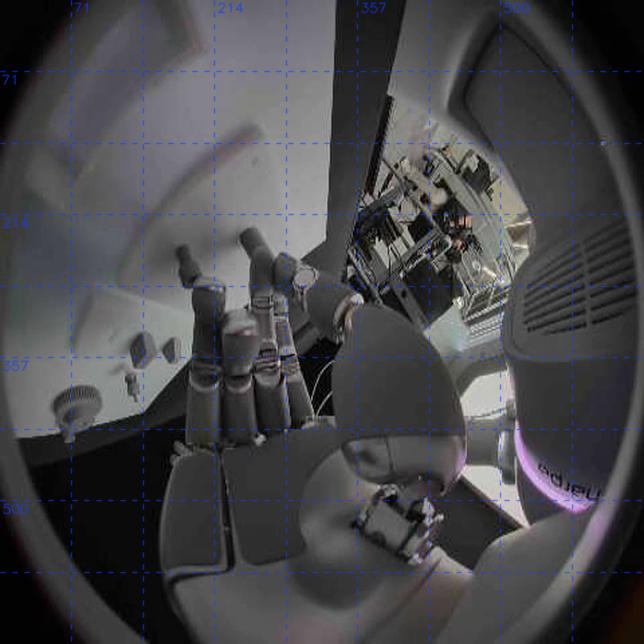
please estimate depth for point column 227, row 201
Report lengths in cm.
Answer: 9.1
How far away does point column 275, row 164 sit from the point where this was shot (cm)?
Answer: 9.7
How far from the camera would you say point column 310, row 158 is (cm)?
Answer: 11.2
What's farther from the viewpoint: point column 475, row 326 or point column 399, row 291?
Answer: point column 475, row 326
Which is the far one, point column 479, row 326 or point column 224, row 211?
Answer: point column 479, row 326
